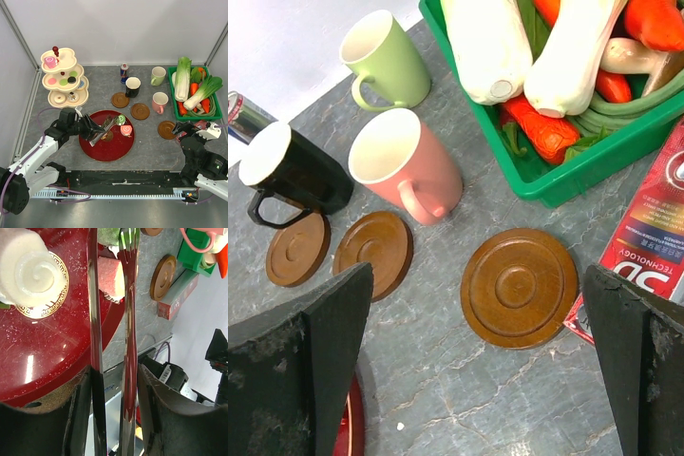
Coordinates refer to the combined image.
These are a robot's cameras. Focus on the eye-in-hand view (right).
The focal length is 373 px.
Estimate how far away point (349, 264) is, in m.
0.437
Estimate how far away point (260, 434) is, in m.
0.075
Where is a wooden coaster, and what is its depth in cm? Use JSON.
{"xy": [519, 287], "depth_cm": 33.1}
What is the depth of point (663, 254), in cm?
25.7
